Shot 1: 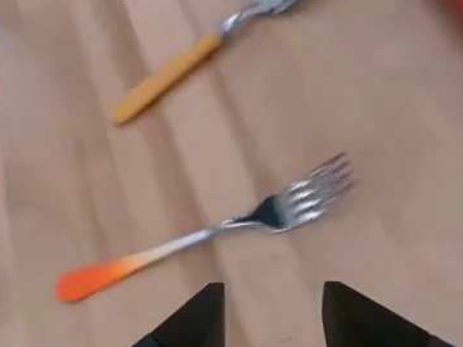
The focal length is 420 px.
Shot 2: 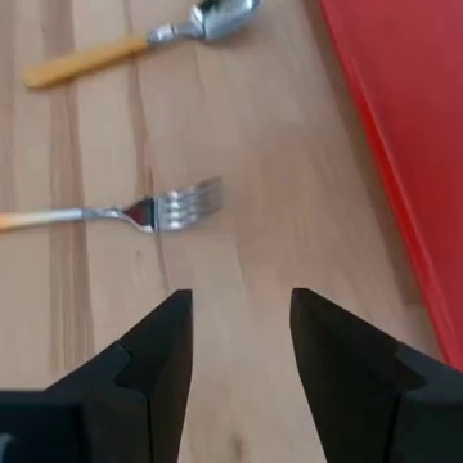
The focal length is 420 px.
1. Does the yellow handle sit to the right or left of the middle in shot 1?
left
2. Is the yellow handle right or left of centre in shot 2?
left
